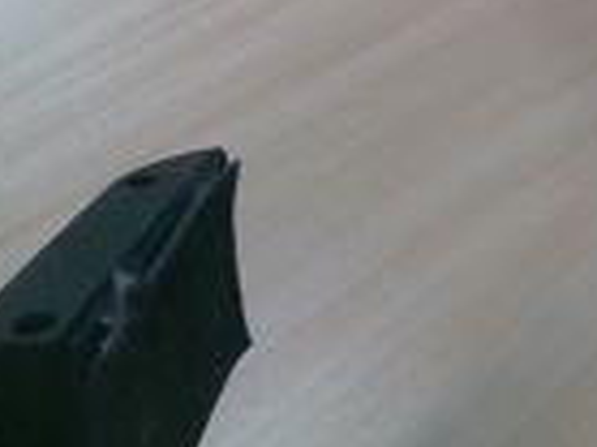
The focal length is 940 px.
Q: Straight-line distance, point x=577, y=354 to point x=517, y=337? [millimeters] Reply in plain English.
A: distance from point x=577, y=354 to point x=517, y=337 is roughly 11 mm
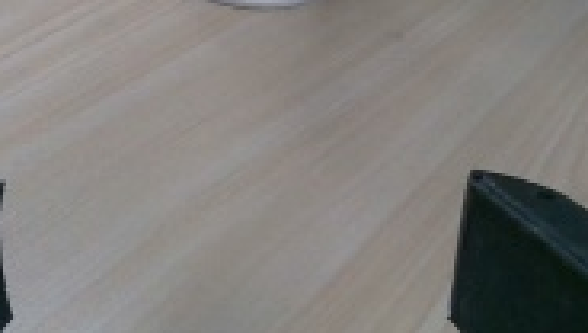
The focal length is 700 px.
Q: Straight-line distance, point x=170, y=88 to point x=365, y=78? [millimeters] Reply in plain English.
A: distance from point x=170, y=88 to point x=365, y=78 is roughly 68 mm
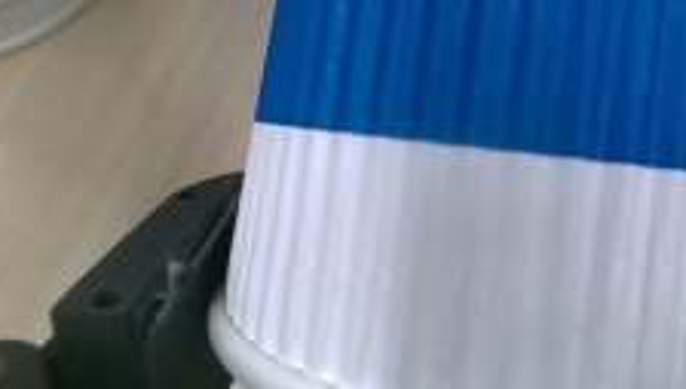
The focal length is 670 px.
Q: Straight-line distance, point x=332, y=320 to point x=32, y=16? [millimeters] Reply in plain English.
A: distance from point x=332, y=320 to point x=32, y=16 is roughly 151 mm
